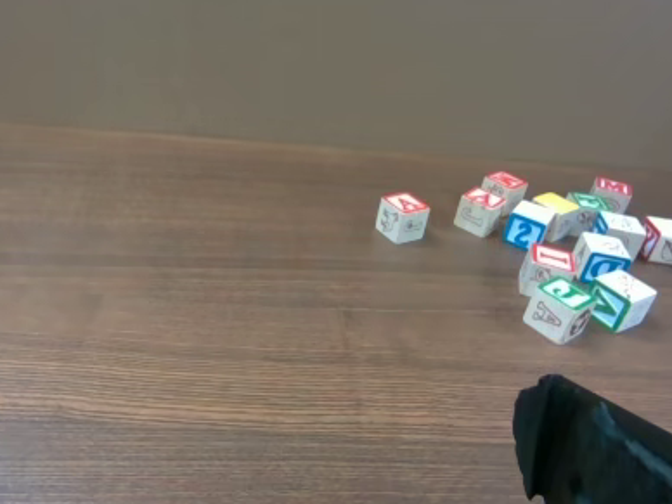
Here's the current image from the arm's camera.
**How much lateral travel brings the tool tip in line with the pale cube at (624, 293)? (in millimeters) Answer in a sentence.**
The lateral offset of the pale cube at (624, 293) from the gripper fingertips is 249 mm right.

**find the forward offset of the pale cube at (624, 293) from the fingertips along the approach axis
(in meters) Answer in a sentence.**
Looking down the gripper's axis, the fingertips are behind the pale cube at (624, 293) by 0.247 m.

